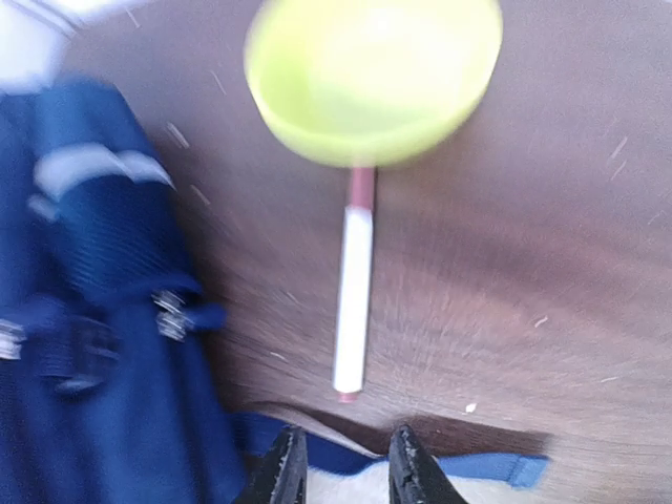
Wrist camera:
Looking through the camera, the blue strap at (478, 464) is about 14.8 cm away.
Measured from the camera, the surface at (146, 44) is 27.1 cm away.
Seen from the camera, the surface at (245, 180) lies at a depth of 21.0 cm.
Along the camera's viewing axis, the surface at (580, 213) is 15.0 cm out.
